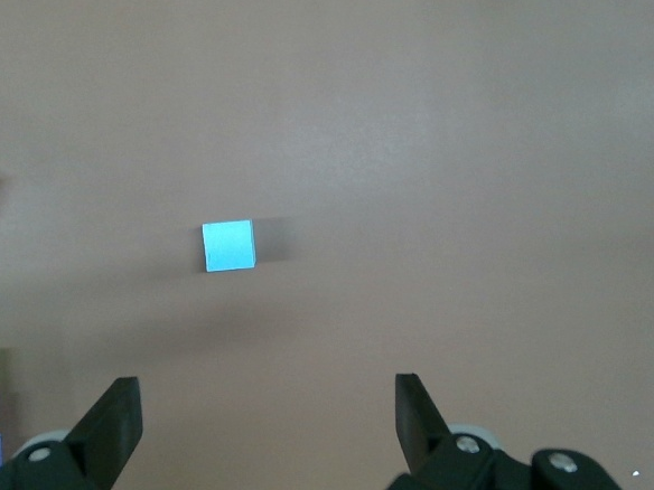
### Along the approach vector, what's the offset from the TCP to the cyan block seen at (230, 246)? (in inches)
14.5 inches.

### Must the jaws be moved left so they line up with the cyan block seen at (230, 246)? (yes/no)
Yes.

